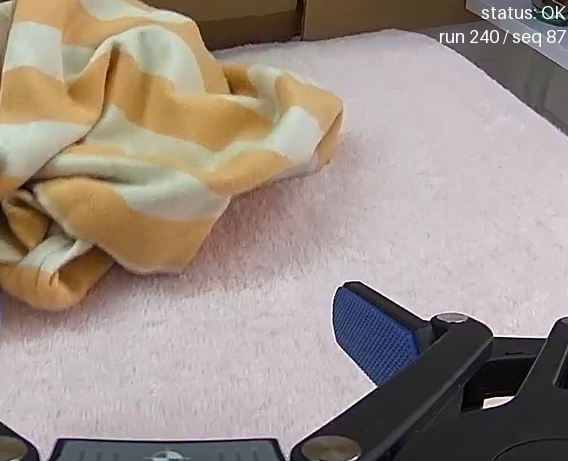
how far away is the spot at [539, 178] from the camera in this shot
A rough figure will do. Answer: 28 cm.
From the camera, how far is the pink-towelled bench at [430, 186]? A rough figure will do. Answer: 27 cm.
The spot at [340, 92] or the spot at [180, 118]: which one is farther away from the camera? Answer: The spot at [340, 92].
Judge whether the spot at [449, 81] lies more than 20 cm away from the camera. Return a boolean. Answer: True
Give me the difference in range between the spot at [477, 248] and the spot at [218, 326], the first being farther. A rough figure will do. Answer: 4 cm.
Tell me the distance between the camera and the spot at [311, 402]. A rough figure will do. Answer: 18 cm.
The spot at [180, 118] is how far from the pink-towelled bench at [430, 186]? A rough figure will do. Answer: 13 cm.
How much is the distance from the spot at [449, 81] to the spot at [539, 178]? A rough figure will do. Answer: 11 cm.
